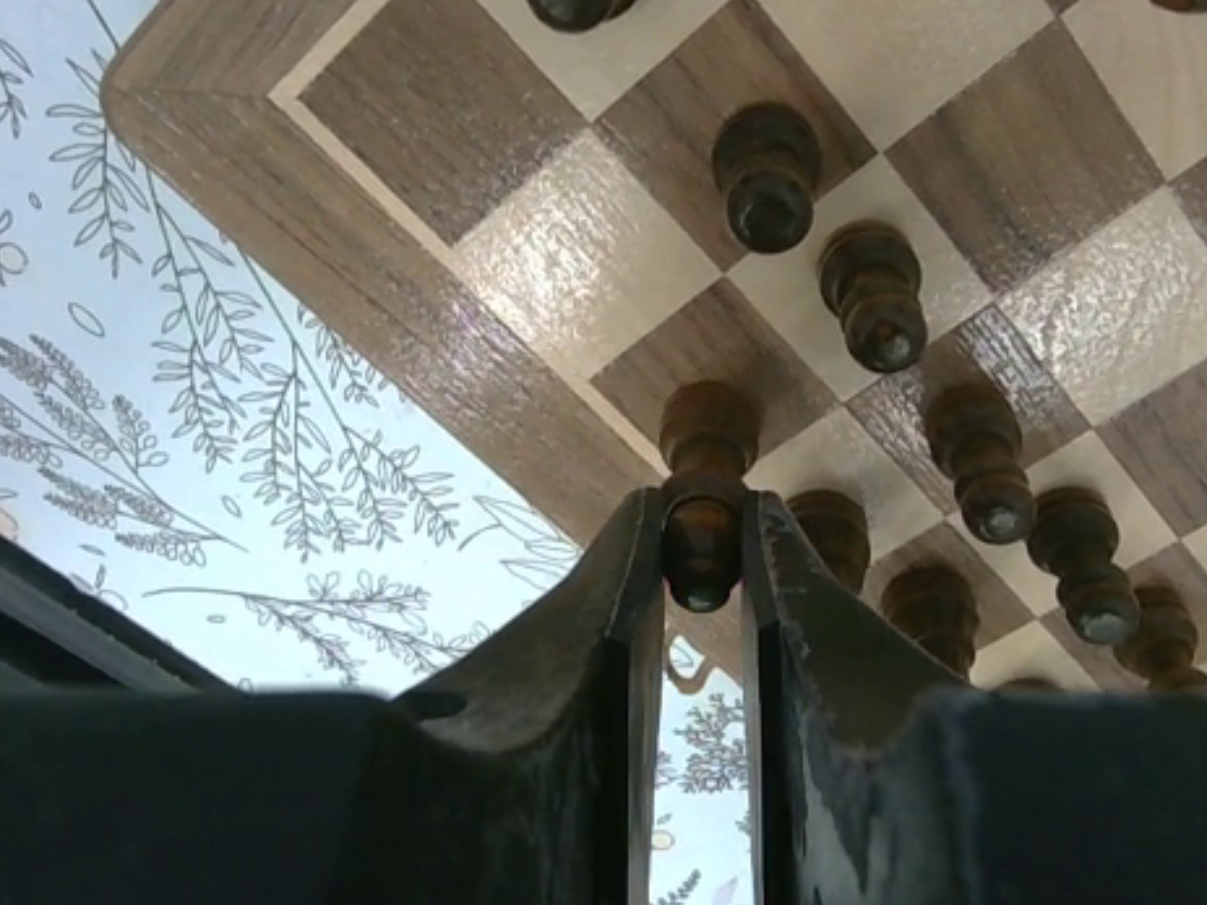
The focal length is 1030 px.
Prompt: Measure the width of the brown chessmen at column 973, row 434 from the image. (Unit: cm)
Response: 1.1 cm

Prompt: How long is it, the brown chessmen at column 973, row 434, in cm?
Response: 2.6 cm

